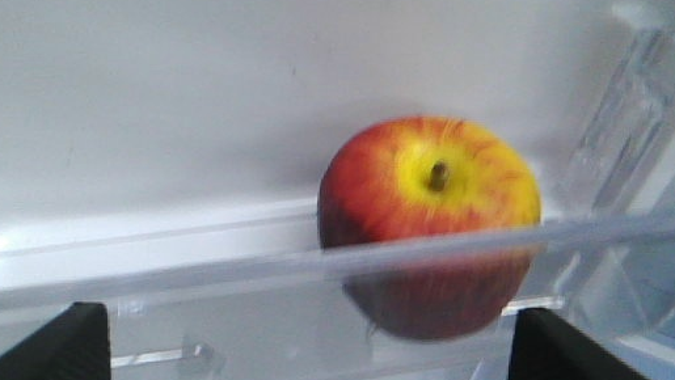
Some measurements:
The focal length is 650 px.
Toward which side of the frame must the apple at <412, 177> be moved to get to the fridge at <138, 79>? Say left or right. Left.
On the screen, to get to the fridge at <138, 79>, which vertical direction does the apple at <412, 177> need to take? Up.
